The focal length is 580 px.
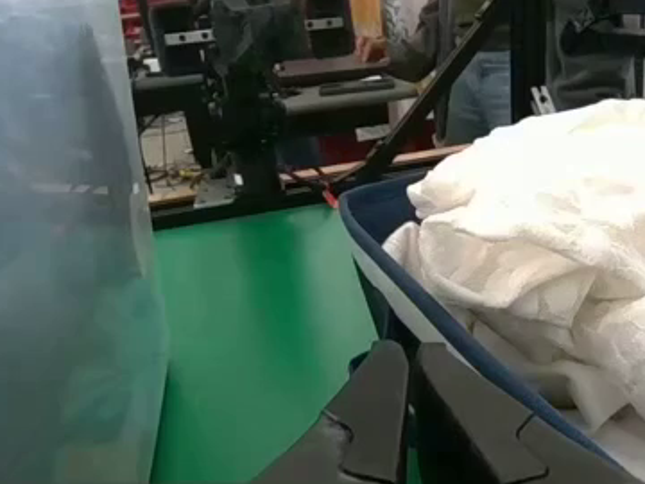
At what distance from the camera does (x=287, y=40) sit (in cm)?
53.5

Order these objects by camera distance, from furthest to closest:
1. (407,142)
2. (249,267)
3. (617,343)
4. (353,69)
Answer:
(353,69), (407,142), (249,267), (617,343)

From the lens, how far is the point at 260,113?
0.719 m

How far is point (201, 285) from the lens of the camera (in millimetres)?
586

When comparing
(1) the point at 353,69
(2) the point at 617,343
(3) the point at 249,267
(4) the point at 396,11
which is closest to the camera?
(2) the point at 617,343

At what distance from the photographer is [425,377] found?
86mm

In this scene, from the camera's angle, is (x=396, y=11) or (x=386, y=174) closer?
(x=386, y=174)

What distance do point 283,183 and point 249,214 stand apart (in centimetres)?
8.0

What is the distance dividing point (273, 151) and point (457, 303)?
55.4 cm

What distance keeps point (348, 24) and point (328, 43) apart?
2.7 centimetres

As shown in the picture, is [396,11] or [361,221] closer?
[361,221]

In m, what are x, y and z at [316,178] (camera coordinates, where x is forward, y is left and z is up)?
(0.839, 0.008, 0.091)

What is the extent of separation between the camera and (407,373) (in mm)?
88

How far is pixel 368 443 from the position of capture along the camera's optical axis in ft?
0.211

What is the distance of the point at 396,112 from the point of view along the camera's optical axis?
1.197 meters

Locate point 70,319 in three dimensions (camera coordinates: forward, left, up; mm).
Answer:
(229, 97, -30)

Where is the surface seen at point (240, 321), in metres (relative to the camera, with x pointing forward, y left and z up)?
(0.506, 0.070, -0.069)

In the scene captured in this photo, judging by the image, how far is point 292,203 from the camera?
78.3 cm

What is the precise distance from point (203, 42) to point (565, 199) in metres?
0.429

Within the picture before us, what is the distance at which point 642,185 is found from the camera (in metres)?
0.221

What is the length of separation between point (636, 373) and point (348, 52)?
0.473 metres

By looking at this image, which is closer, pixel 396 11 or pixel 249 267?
pixel 249 267

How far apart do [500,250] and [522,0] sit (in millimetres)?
611
